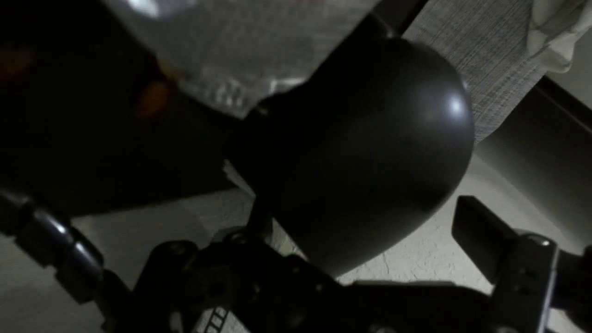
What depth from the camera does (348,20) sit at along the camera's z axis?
77 mm

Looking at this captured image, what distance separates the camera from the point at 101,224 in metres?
0.193

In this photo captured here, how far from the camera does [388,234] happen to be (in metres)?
0.146

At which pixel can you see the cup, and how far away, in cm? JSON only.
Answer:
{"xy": [370, 139], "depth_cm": 12.7}

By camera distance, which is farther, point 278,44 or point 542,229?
point 542,229

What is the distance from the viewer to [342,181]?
13.0cm

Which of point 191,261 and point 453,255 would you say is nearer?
point 191,261

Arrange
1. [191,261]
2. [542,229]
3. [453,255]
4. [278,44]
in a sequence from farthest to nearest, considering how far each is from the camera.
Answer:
[542,229]
[453,255]
[191,261]
[278,44]

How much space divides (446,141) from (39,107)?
0.157 m

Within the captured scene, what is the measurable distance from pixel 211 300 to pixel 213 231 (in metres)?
0.114

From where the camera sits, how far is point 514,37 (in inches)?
11.88

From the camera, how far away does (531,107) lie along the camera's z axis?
69.6 centimetres

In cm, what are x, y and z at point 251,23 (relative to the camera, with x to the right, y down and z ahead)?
(-0.9, -2.7, 6.4)

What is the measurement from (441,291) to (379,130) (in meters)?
0.059

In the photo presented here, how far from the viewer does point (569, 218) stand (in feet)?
1.675

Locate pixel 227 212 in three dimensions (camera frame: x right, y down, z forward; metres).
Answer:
(-0.050, 0.031, 0.239)

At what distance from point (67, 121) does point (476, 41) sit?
284 mm

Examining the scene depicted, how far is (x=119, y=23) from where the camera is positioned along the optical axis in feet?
0.393
